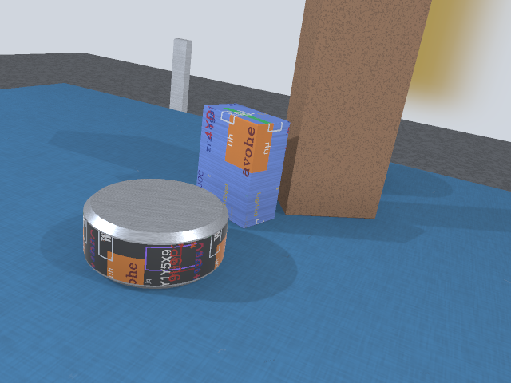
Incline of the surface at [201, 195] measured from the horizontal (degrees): 0°
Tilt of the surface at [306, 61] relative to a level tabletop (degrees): 90°
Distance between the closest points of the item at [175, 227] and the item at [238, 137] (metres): 0.029m
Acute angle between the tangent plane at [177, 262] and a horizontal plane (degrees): 90°
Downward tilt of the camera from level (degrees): 22°
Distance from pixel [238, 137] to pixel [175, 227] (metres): 0.097m
